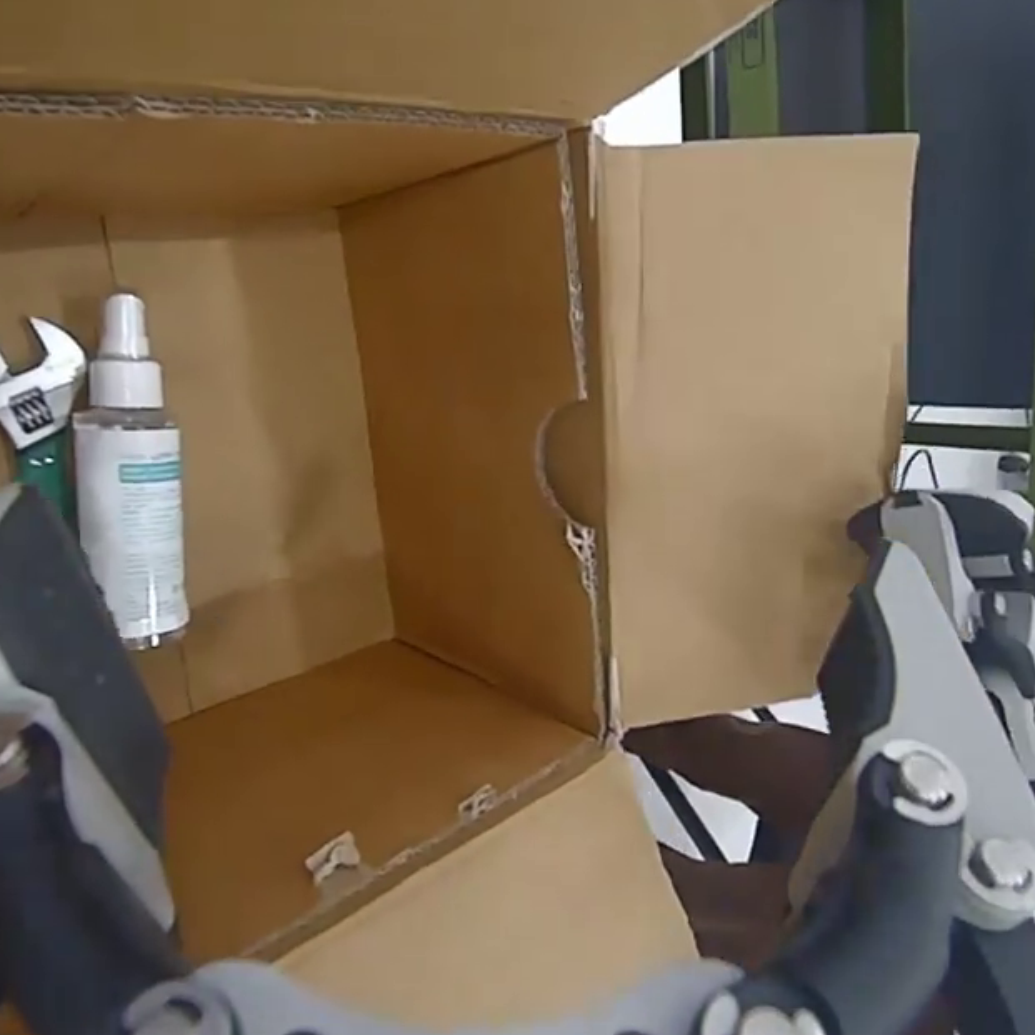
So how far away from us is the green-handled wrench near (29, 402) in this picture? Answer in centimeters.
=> 30.7cm.
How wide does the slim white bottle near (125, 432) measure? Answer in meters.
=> 0.039m
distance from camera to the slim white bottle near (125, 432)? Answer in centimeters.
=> Around 30.6cm.
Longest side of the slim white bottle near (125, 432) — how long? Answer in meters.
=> Around 0.139m, longest side.
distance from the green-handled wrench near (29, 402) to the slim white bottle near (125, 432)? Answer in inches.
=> Looks like 1.6in.
